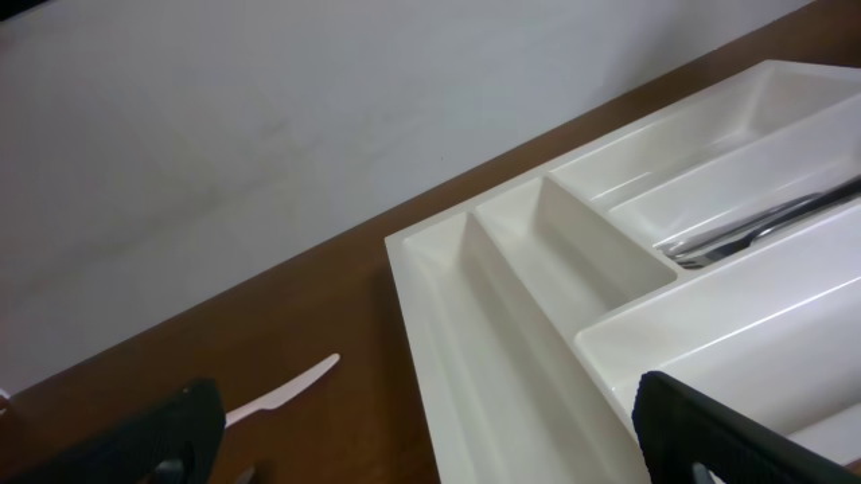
**Test item: indicate whether the white plastic knife located at (281, 394) is located left or right of the gripper. Reply in plain English.**
Relative to my fingers, the white plastic knife located at (281, 394) is on my left.

**Ignoring left-right and up-down, how far ahead of the fingers along the tool axis is the white plastic knife located at (281, 394) in millimeters? No need to be exact. Reply in plain English.**
Along the tool axis, the white plastic knife located at (281, 394) sits beyond the tool tip by 218 mm.

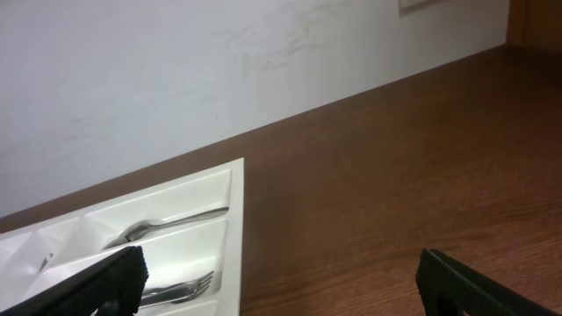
**Test item: indicate whether the tray located at (235, 263) is located left or right of the gripper. Reply in plain English.**
Relative to my fingers, the tray located at (235, 263) is on my left.

**Ignoring left-right and up-down, how far ahead of the fingers along the tool axis is the tray located at (235, 263) in millimeters? No need to be exact. Reply in plain English.**
Along the tool axis, the tray located at (235, 263) sits beyond the tool tip by 126 mm.

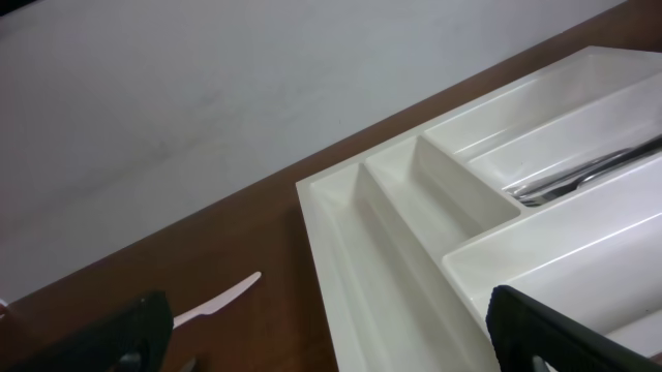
**Test item: indicate whether the fork handles located at (579, 173) is located left or right of the gripper. Reply in plain English.**
Relative to my fingers, the fork handles located at (579, 173) are on my right.

**Ignoring left-right and up-down, how far ahead of the fingers along the tool axis is the fork handles located at (579, 173) in millimeters? No need to be exact. Reply in plain English.**
Along the tool axis, the fork handles located at (579, 173) sit beyond the tool tip by 234 mm.

